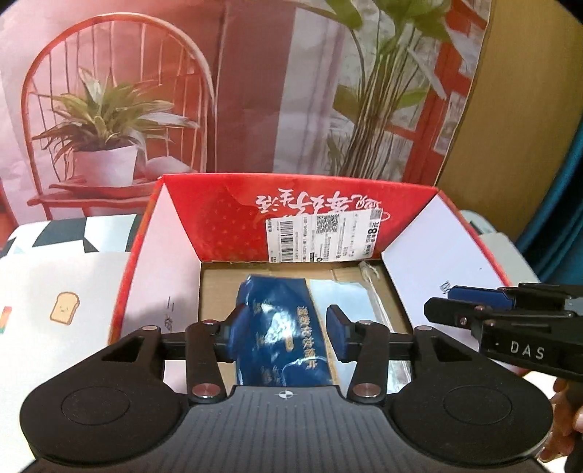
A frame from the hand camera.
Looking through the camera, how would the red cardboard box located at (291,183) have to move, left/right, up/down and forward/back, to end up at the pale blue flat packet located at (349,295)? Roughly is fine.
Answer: right 67 mm; down 116 mm; forward 45 mm
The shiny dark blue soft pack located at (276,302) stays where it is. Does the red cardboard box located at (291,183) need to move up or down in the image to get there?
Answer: down
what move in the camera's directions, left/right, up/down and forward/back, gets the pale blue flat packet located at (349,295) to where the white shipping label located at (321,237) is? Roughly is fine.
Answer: left 33 mm; up 66 mm; forward 3 mm
